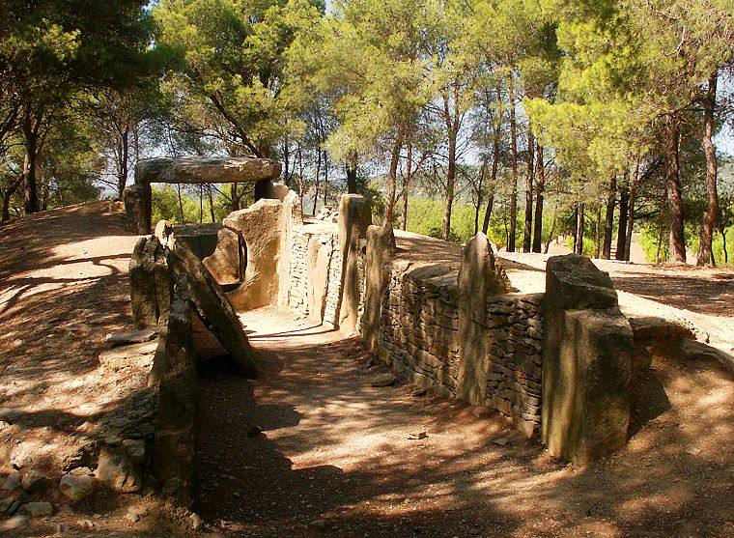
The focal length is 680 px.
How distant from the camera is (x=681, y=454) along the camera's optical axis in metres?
5.34

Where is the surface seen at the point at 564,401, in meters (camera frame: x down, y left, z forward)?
(1.17, -1.75, 5.99)

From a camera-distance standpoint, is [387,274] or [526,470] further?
[387,274]

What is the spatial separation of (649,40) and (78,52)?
12.5m

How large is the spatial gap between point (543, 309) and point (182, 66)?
15.0 metres

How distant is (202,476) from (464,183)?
31549mm

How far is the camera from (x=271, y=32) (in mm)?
27938

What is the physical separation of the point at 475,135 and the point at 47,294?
2129 centimetres

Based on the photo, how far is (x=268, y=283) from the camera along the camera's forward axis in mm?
15820

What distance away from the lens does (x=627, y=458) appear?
553cm

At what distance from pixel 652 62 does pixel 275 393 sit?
11009mm

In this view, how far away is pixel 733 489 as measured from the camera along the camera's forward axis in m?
4.73

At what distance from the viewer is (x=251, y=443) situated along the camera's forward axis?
732 cm

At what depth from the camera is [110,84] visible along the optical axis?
17.0m

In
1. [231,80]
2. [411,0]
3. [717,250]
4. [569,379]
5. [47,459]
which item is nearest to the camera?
[47,459]

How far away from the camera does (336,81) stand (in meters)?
25.7

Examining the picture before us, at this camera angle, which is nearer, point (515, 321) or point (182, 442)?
point (182, 442)

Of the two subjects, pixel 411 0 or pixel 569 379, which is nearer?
pixel 569 379

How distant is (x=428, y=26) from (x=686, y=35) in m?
12.1

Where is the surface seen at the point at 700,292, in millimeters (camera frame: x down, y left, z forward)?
(452, -6509, 13211)

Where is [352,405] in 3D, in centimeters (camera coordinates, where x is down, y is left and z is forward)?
(179, 20, 891)

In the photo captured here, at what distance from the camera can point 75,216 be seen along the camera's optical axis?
2058 cm

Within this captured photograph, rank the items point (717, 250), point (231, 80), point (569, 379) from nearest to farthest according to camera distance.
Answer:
point (569, 379) → point (231, 80) → point (717, 250)
